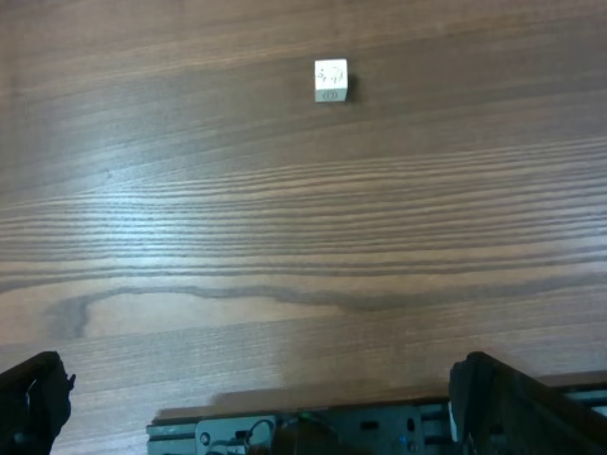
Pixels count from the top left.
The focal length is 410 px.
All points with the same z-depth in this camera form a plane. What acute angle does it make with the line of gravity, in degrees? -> 83°
